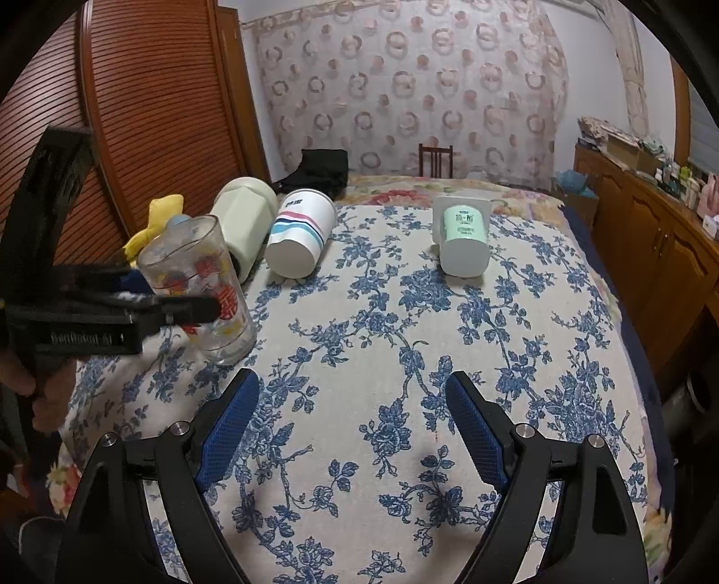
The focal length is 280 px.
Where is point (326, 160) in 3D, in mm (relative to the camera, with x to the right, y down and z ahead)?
(-123, -650, 1188)

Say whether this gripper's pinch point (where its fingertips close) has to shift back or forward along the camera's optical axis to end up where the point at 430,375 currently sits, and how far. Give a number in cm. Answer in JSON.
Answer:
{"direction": "forward", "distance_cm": 4.5}

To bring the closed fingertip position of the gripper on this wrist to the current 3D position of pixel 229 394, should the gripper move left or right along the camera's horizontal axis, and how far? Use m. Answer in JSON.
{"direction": "left", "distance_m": 0.047}

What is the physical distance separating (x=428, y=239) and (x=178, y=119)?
1.111 meters

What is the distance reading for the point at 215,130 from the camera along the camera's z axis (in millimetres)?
973

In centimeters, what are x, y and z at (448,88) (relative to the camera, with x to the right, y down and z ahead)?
(64.5, -139.9, 137.5)

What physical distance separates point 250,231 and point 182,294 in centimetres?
13.9

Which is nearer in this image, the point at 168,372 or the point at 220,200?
the point at 168,372

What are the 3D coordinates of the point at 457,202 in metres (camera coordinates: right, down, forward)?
(0.104, -0.095, 0.249)

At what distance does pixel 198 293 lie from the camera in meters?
0.153

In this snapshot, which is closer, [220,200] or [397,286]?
[397,286]

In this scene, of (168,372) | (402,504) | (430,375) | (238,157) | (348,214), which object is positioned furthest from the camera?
(238,157)

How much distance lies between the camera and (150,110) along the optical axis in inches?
24.77

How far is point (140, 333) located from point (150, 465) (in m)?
0.067

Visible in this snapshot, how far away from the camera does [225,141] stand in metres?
1.049

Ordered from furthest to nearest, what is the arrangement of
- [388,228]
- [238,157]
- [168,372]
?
[238,157]
[388,228]
[168,372]

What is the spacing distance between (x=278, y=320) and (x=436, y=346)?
5.18 inches

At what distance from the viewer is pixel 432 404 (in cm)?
15.8

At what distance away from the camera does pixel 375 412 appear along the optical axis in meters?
0.159

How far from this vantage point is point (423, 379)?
17.2cm

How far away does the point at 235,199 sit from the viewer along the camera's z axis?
282 millimetres

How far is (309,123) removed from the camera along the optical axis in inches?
71.60

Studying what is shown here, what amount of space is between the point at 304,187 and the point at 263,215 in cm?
95.6

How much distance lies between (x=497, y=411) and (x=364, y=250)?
0.797 ft

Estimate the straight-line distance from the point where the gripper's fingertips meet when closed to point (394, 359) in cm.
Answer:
6.6

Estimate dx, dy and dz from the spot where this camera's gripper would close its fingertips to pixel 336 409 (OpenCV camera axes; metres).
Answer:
(-0.011, 0.033, 0.036)

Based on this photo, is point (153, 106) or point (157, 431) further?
point (153, 106)
